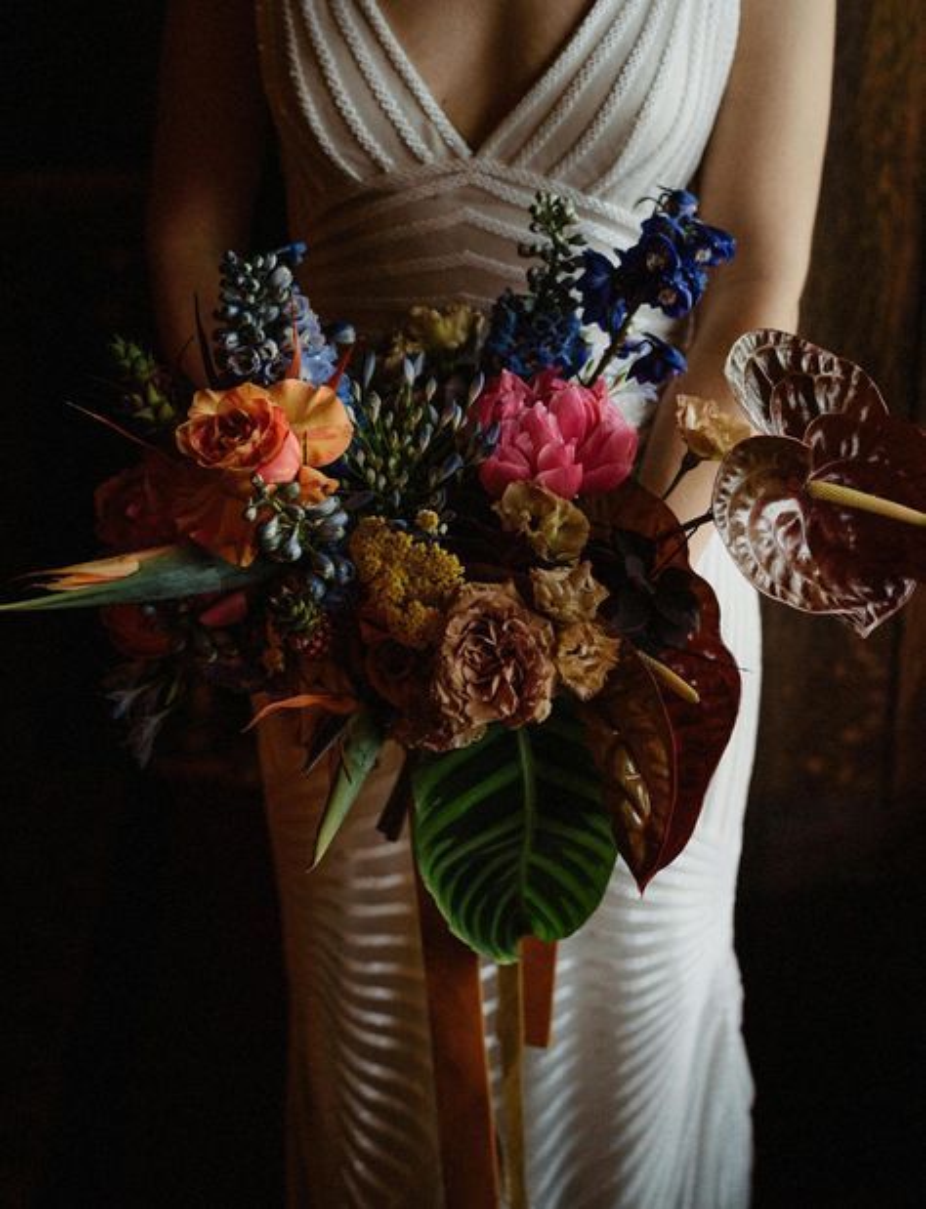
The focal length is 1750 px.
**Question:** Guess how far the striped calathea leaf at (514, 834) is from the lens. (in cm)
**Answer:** 108.8

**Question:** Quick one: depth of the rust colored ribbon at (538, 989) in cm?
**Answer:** 126.1

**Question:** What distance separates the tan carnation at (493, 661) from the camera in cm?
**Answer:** 96.1

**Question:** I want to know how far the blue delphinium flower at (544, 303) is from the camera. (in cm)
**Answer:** 110.2

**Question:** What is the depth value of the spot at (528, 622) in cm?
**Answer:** 97.9

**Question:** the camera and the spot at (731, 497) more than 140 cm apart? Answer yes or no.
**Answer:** No

